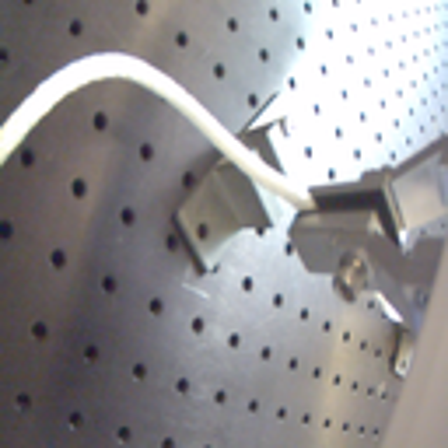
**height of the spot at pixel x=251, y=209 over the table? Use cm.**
1.8 cm.

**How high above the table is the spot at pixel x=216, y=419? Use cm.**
0.0 cm.

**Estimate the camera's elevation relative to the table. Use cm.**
16.1 cm.

